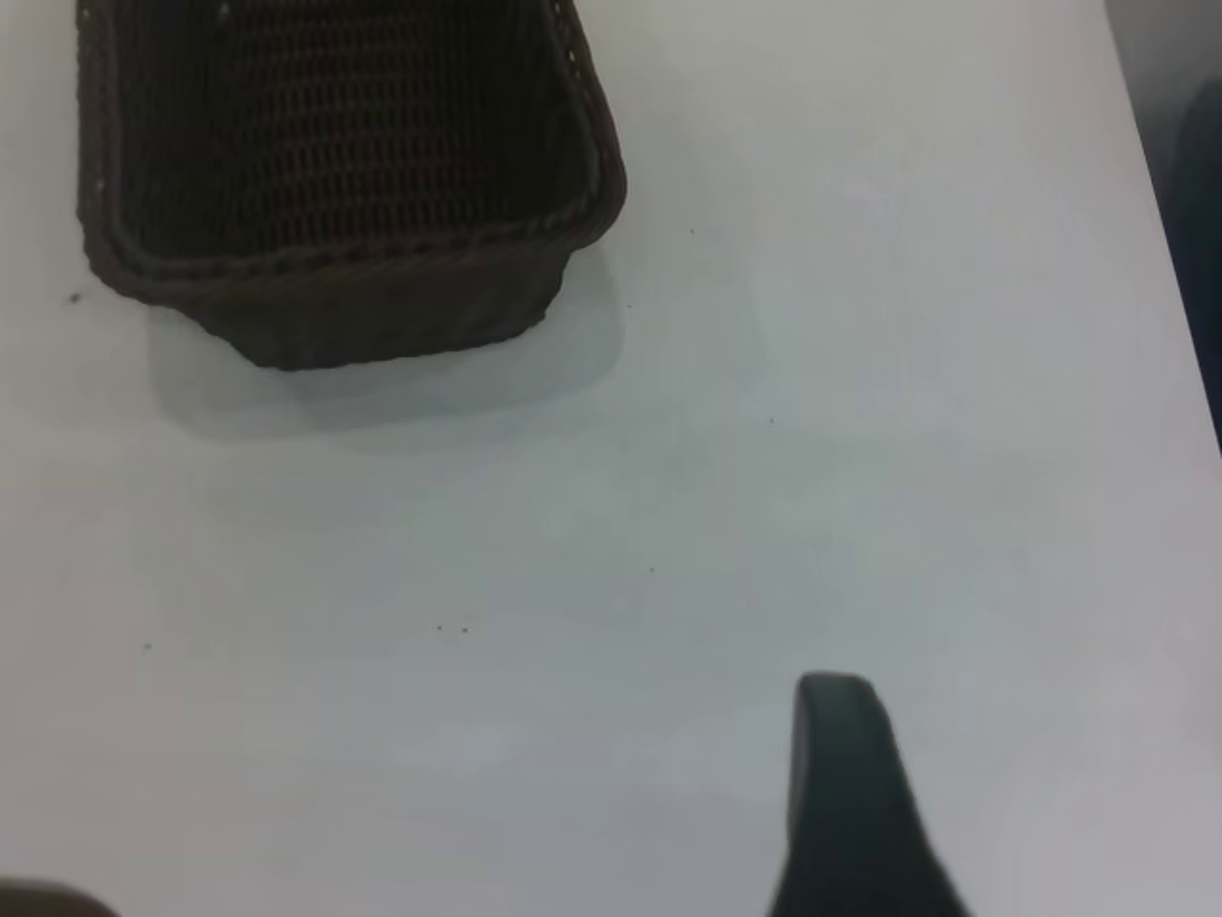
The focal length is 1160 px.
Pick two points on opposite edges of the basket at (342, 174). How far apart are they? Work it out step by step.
True span ≈ 19.8 cm
Opposite edges: (79, 185), (625, 185)
Span in pixels = 625 − 79 = 546 px
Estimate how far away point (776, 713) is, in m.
0.446
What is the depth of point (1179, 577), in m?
0.490
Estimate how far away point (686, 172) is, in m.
0.589
